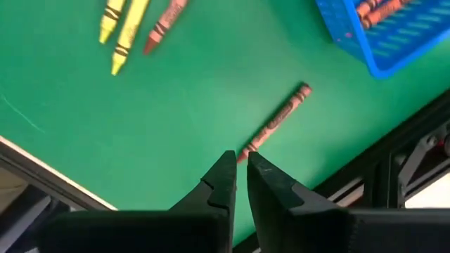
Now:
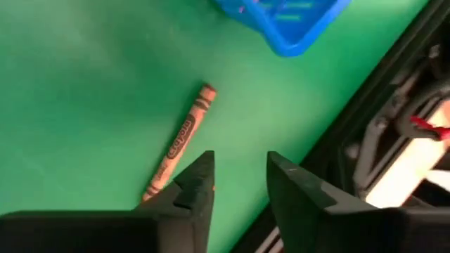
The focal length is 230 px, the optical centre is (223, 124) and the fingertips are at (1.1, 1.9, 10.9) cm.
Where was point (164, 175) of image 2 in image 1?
[262, 139]
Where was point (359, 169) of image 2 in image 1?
[403, 172]
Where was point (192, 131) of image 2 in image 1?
[288, 114]
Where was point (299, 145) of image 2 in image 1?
[356, 144]
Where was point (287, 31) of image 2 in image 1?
[380, 60]
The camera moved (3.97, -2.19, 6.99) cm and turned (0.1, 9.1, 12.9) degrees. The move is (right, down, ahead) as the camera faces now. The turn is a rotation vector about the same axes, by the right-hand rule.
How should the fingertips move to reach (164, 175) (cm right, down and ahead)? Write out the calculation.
In image 1: (262, 139)
Lens distortion: small
With the camera's turn undone = (262, 139) rotated by (-0.1, -9.1, -12.9) degrees = (228, 134)
Disparity in x = 228 - 164 = 64 px
Pixels from centre = 228 - 223 = 5 px
Depth = (focal length · move right - pixels from centre · move ahead) / disparity = (230 · 3.97 - 5 · 6.99) / 64 = (913.1 - 34.95) / 64 = 878.15 / 64 = 13.7 cm
Right of the camera = (x - centre x) · depth / focal length = (164 - 223) · 13.7 / 230 = -3.5 cm
Down from the camera = (y - centre y) · depth / focal length = (175 - 124) · 13.7 / 230 = 3.0 cm
Offset = (right, down, depth) - fingertips = (-3.5, 3.0, 13.7) - (1.1, 1.9, 10.9) = (-4.6, 1.1, 2.8) cm
Is that point where the fingertips would close? no
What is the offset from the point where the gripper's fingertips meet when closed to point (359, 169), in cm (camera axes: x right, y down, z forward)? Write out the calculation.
In image 1: (403, 172)
Lens distortion: small
With the camera's turn undone = (403, 172) rotated by (-0.1, -9.1, -12.9) degrees = (356, 134)
Disparity in y = 134 - 169 = -35 px
Pixels from centre = 134 - 124 = 10 px
Depth = (focal length · move down - pixels from centre · move ahead) / disparity = (230 · (-2.19) - 10 · 6.99) / (-35) = (-503.7 - 69.9) / (-35) = -573.6 / (-35) = 16.4 cm
Right of the camera ≈ 9.9 cm
Down from the camera ≈ 3.2 cm
Offset = (right, down, depth) - fingertips = (9.9, 3.2, 16.4) - (1.1, 1.9, 10.9) = (8.8, 1.3, 5.5) cm
Is that point where the fingertips would close? no
